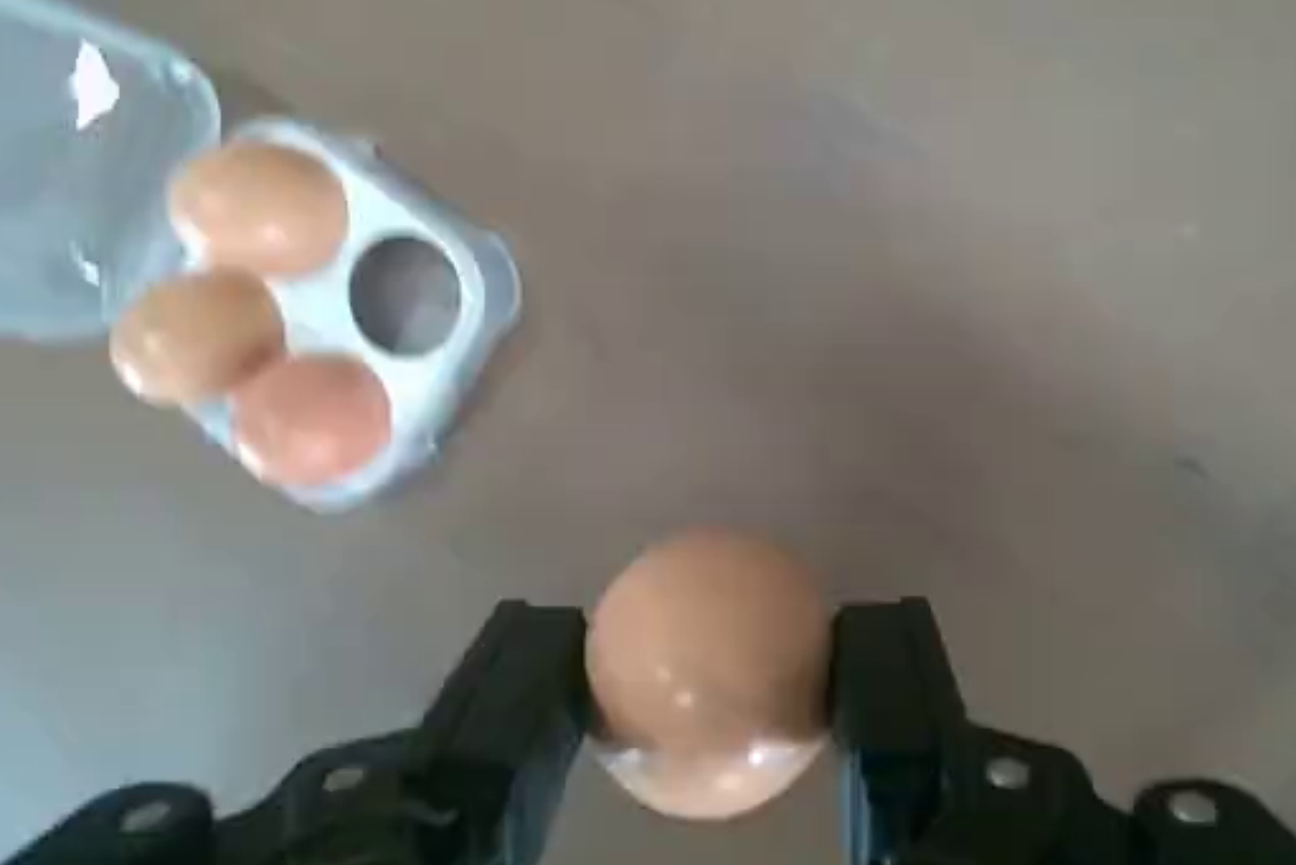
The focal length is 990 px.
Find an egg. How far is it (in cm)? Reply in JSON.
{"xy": [706, 668], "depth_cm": 12.1}
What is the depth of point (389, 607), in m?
0.357
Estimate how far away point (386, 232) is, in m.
0.307
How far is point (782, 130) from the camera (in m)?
0.311
